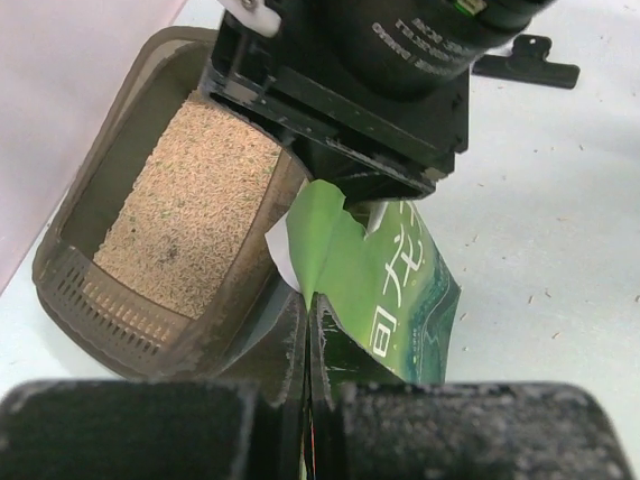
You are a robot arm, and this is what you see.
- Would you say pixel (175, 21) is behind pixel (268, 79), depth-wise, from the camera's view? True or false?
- true
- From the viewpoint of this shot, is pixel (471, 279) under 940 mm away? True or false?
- true
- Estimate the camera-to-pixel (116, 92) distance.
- 598 mm
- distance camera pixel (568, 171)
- 422 mm
